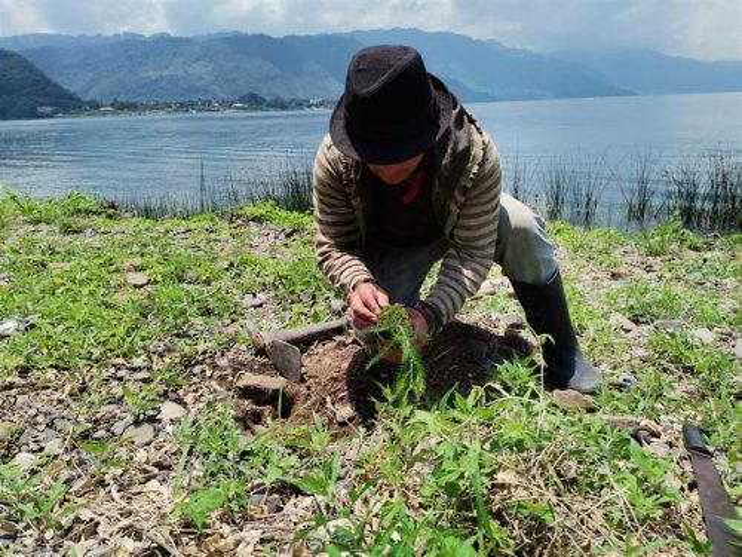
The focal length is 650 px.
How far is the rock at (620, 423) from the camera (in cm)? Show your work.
Edge pixels: (604, 420), (640, 424)
Real size ≈ 12.9 cm
Apparent size = √((640 - 604)² + (424 - 420)²) = 36 px
Distance from the camera = focal length · real size / apparent size = 650 · 12.9 / 36 = 232.9 cm
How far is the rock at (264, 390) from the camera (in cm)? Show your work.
Edge pixels: (235, 383), (285, 391)
Real size ≈ 21.7 cm
Apparent size = √((285 - 235)² + (391 - 383)²) = 51 px
Distance from the camera = focal length · real size / apparent size = 650 · 21.7 / 51 = 276.6 cm
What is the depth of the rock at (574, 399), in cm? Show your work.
Edge pixels: (551, 399), (593, 401)
Real size ≈ 16.3 cm
Apparent size = √((593 - 551)² + (401 - 399)²) = 42 px
Distance from the camera = focal length · real size / apparent size = 650 · 16.3 / 42 = 252.3 cm
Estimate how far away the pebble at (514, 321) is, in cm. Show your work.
Edge pixels: (501, 323), (525, 323)
Real size ≈ 13.5 cm
Apparent size = 525 - 501 = 24 px
Distance from the camera = focal length · real size / apparent size = 650 · 13.5 / 24 = 365.6 cm
